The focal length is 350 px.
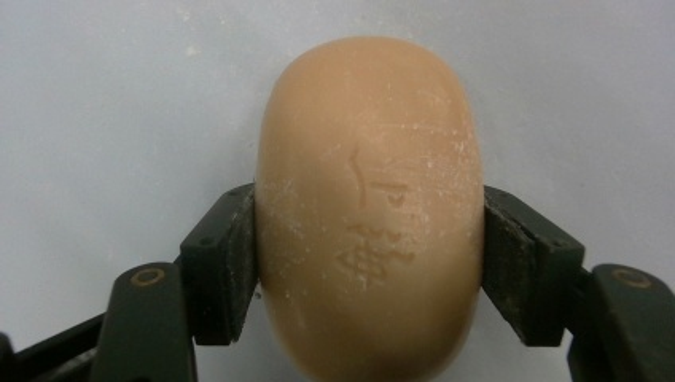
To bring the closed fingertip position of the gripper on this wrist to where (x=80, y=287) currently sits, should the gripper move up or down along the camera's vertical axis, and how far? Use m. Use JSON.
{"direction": "down", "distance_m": 0.022}

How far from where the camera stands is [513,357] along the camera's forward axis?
0.332 ft

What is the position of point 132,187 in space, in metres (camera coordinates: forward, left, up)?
(0.102, 0.061, 0.001)

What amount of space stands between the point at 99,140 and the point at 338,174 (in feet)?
0.267

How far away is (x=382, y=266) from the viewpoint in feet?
0.214

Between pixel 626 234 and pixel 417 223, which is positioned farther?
pixel 626 234

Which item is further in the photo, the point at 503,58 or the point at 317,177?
the point at 503,58

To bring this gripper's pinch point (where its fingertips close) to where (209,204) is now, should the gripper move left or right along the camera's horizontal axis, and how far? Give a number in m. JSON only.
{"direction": "left", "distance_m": 0.047}

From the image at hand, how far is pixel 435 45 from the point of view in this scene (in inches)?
4.00

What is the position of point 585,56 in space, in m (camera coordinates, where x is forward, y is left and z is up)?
(0.102, -0.073, 0.040)

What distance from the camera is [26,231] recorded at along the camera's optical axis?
10.3 centimetres

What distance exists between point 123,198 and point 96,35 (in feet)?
0.163

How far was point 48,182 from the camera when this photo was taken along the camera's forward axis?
0.337 feet

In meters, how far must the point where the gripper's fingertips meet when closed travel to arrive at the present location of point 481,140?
0.041

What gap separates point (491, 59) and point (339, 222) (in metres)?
0.073

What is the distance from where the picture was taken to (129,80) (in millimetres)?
103

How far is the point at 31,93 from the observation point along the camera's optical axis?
0.103 metres

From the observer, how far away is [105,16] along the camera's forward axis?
0.103 metres

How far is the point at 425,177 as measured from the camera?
0.066m

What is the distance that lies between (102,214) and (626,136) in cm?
15.7

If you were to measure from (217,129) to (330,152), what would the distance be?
5.1cm

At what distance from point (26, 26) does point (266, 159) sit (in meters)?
0.095

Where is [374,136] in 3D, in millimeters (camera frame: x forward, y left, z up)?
(65, -7, 10)

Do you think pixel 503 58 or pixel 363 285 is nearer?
pixel 363 285

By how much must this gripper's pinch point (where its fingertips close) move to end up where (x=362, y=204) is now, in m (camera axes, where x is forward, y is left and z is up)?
(-0.048, 0.004, 0.004)
